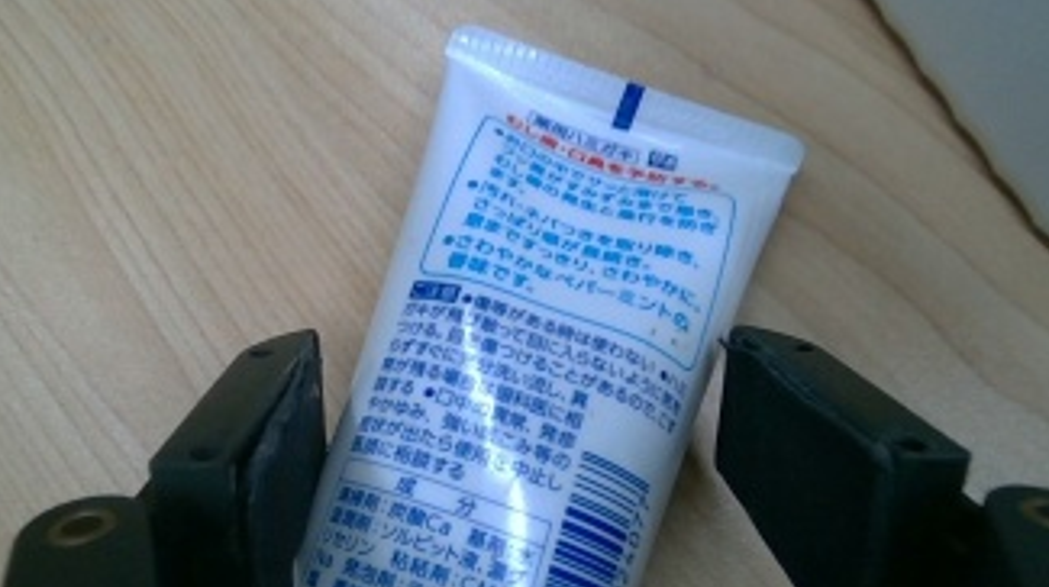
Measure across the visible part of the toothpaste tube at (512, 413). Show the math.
Physical size ≈ 4.2 cm
Edges: (356, 367), (677, 463)
Size in the image = sqrt((677 - 356)^2 + (463 - 367)^2) = 335 px
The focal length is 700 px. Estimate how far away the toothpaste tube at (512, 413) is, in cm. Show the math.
Depth = focal length * physical size / size in the image = 700 * 4.2 / 335 = 8.8 cm
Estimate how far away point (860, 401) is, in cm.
7.2
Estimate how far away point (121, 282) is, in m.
0.121
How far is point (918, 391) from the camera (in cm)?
11.6
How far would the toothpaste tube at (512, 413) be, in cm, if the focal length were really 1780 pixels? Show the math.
Depth = focal length * physical size / size in the image = 1780 * 4.2 / 335 = 22.3 cm
